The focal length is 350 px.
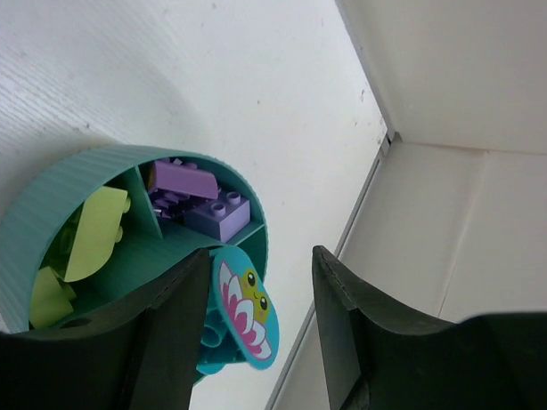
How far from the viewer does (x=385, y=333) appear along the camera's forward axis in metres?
0.06

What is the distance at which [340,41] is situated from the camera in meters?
0.44

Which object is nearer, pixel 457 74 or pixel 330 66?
pixel 330 66

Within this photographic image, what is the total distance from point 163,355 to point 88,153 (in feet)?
0.52

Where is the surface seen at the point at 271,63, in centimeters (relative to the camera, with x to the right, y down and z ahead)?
(-0.2, -14.1, 35.2)

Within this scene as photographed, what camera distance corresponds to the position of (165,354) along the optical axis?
0.08 m

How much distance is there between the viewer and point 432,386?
4.4 cm

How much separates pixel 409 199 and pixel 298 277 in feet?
0.88

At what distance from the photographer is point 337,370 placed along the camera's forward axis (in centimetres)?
9.1

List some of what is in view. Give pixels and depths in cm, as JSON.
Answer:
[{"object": "oval blue lego", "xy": [243, 309], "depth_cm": 15.5}, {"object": "teal cup", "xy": [40, 206], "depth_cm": 16.9}]

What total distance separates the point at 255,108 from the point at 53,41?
0.18 m

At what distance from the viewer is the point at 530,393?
30 millimetres

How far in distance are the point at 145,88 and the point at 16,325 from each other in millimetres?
175

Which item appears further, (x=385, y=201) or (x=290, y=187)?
(x=385, y=201)

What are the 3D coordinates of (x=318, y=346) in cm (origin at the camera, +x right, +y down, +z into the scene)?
(7.1, 22.4, 55.2)

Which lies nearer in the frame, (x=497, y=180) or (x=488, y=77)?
(x=488, y=77)

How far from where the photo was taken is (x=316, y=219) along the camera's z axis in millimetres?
475

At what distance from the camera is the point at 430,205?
23.14 inches
